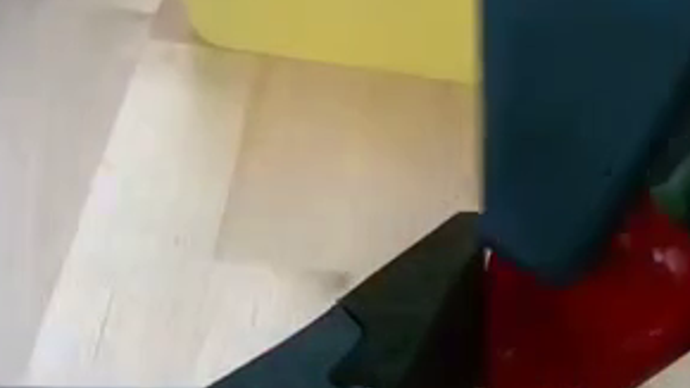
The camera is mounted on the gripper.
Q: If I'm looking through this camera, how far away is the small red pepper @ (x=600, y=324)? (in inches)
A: 3 inches
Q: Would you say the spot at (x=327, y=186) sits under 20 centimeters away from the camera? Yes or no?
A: No
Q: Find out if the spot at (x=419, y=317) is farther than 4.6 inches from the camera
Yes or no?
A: No
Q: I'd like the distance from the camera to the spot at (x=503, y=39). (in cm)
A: 8 centimeters
